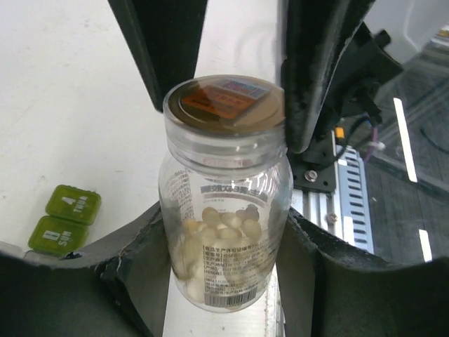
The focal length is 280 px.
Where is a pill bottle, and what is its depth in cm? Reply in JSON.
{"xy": [226, 180], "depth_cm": 8.2}
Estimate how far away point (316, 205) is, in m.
0.320
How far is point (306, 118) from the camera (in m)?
0.072
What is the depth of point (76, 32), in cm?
34.4
